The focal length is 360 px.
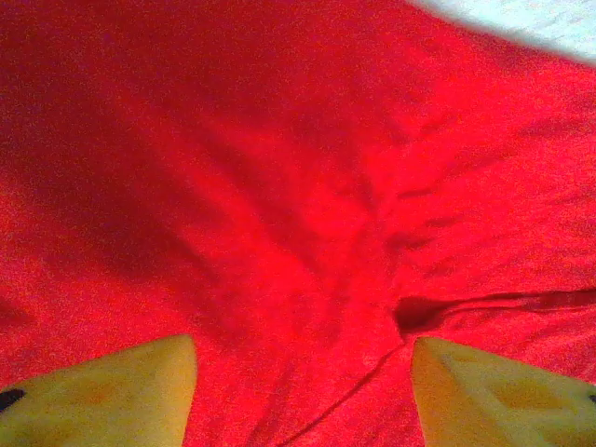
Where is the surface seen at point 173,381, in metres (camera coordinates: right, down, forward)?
(-0.027, 0.035, 0.079)

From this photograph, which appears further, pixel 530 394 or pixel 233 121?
pixel 233 121

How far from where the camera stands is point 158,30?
0.12 m

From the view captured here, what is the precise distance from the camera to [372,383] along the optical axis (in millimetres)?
182

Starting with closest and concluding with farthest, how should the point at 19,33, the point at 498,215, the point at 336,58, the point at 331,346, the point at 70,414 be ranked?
the point at 70,414 < the point at 19,33 < the point at 336,58 < the point at 331,346 < the point at 498,215

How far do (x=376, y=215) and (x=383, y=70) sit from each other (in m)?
0.06

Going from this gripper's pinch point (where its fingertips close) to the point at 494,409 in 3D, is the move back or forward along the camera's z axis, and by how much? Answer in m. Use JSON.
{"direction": "back", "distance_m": 0.035}

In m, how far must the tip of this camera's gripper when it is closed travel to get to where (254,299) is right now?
0.06

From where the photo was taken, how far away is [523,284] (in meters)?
0.22

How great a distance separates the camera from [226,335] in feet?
0.48

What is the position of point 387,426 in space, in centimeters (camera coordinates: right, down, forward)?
(4.8, 10.8, 19.1)

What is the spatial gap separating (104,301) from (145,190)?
0.04 metres

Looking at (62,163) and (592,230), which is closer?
(62,163)

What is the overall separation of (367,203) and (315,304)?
50 millimetres

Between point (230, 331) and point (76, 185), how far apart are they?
0.256ft

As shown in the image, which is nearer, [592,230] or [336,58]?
[336,58]

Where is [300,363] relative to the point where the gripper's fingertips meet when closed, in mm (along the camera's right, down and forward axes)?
(0, 28, 67)

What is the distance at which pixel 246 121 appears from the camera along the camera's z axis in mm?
133

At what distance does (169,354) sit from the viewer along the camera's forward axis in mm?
79

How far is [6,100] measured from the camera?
4.11 inches

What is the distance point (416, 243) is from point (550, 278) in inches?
4.89

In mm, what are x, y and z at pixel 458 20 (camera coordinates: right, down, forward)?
(72, -91, 161)

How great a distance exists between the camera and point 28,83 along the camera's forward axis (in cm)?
10.5

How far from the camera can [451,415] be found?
0.07 meters

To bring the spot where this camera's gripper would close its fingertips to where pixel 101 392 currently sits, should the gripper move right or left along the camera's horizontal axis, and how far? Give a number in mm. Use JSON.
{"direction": "left", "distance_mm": 40}

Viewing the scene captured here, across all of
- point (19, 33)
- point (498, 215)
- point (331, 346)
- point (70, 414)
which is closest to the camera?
point (70, 414)

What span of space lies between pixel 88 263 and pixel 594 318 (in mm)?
322
